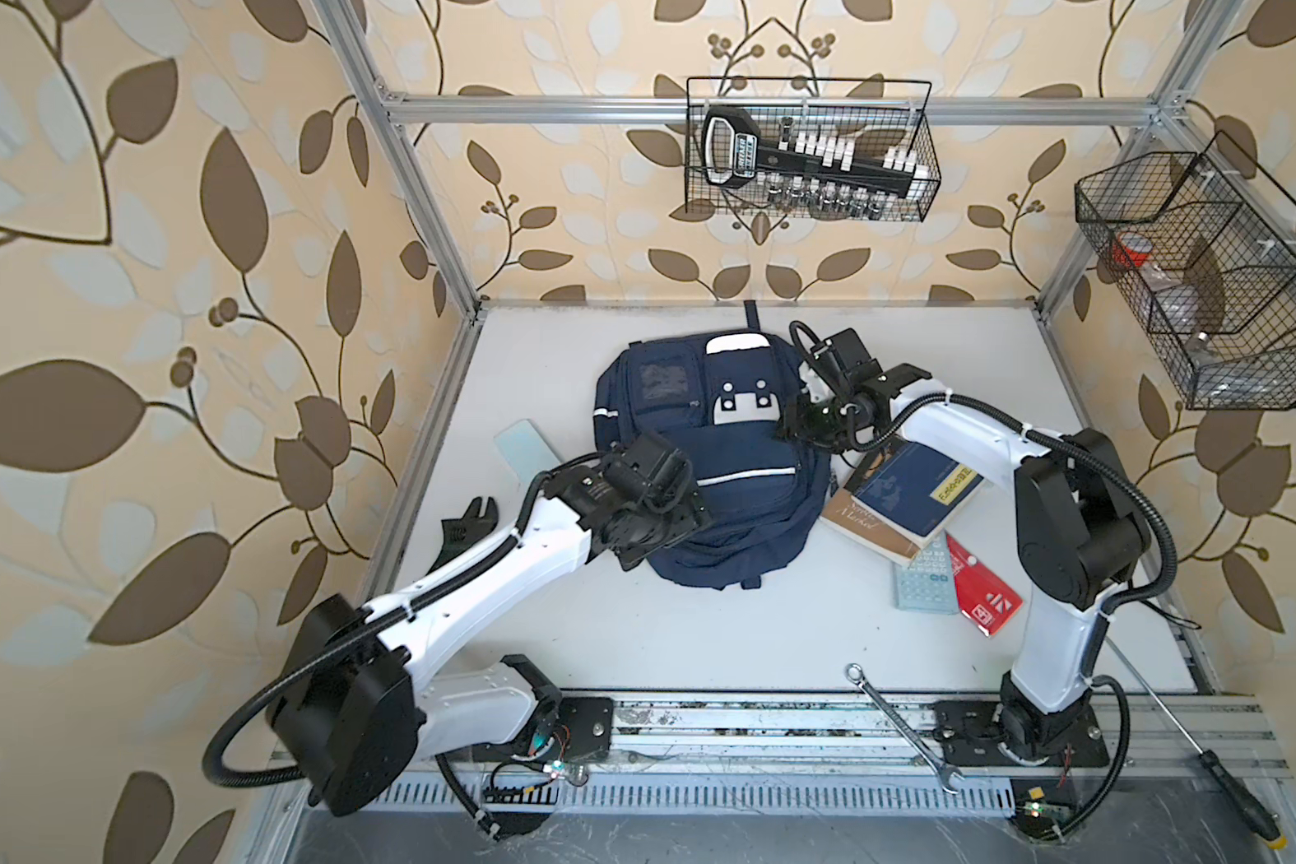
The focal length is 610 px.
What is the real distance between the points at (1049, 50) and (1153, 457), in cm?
64.8
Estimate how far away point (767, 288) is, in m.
1.24
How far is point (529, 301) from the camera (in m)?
1.26
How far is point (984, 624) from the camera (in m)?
0.82
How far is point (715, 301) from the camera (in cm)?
127.2
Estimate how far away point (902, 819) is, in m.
0.70
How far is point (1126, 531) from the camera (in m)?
0.51
